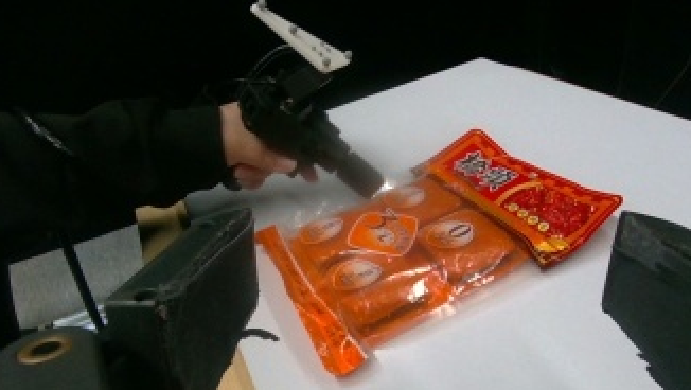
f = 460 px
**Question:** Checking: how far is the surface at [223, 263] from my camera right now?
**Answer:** 0.080 metres

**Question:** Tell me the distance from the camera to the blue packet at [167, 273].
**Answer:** There isn't a blue packet in this view.

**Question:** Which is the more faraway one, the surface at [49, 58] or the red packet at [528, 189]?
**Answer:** The surface at [49, 58]

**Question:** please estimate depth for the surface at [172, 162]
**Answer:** 0.411 metres

